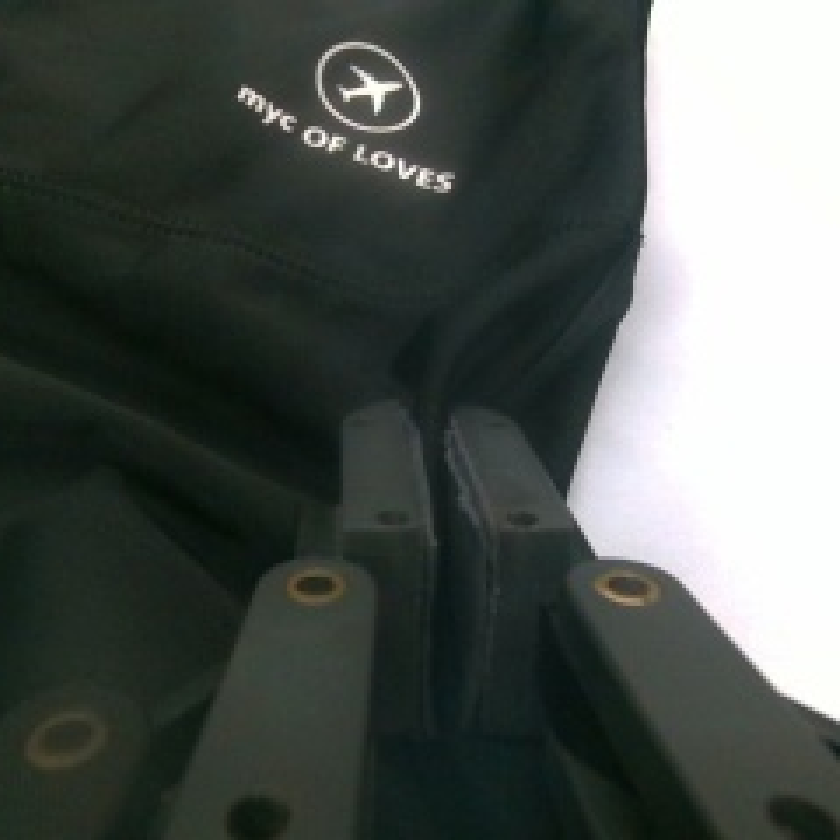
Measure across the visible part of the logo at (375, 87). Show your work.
True size ≈ 2.2 cm
Edges: (316, 87), (414, 87)
Size in pixels = 414 - 316 = 98 px
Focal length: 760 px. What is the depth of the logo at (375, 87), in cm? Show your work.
Distance from the camera = focal length × true size / size in pixels = 760 × 2.2 / 98 = 17.1 cm
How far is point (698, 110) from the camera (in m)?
0.184
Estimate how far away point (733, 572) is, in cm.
12.9
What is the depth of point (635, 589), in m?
0.070
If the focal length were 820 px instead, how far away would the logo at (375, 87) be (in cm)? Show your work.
Distance from the camera = focal length × true size / size in pixels = 820 × 2.2 / 98 = 18.4 cm
